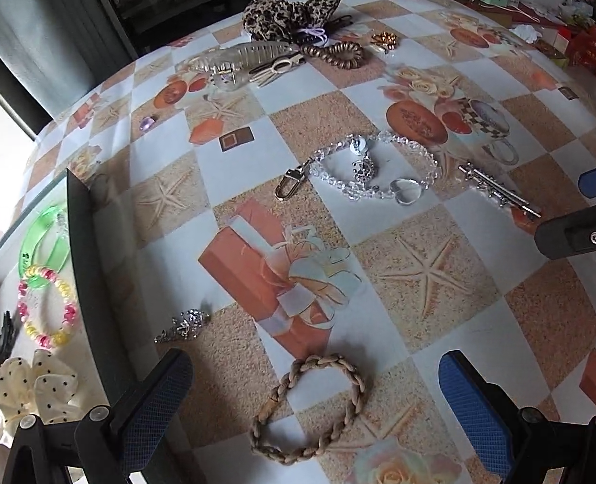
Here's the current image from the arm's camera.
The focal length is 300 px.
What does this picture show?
A table with a checkered, starfish-and-flower patterned cover holds bracelets, hair accessories and other small trinkets, with a dark-edged tray at the left and black and blue gripper fingers at the edges of the view.

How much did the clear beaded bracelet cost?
The photo can't tell me what the bracelet cost.

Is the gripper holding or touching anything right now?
No, the gripper doesn't appear to be holding or touching anything.

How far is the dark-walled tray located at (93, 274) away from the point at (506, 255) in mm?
It comes to 259 mm.

